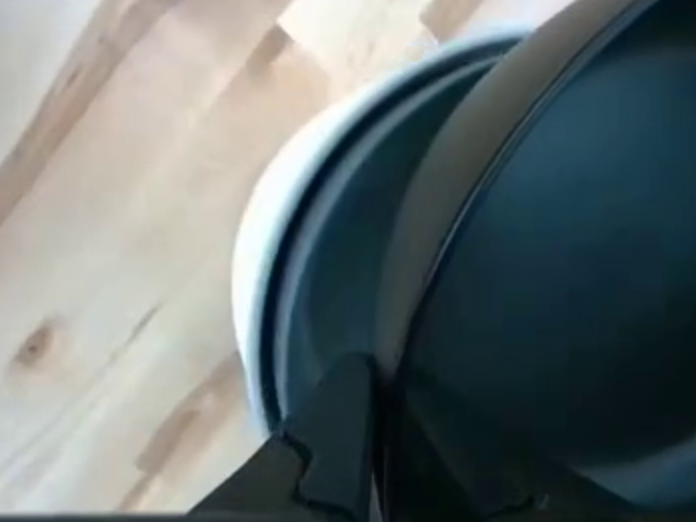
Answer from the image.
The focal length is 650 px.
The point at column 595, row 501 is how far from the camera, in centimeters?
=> 6.0 centimeters
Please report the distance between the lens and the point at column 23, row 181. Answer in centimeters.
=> 22.5 centimeters
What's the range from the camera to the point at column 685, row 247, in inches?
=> 5.8 inches
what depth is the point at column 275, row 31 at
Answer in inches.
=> 9.8 inches
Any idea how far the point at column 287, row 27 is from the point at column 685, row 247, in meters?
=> 0.168 meters
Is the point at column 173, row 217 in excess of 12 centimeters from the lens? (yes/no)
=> yes
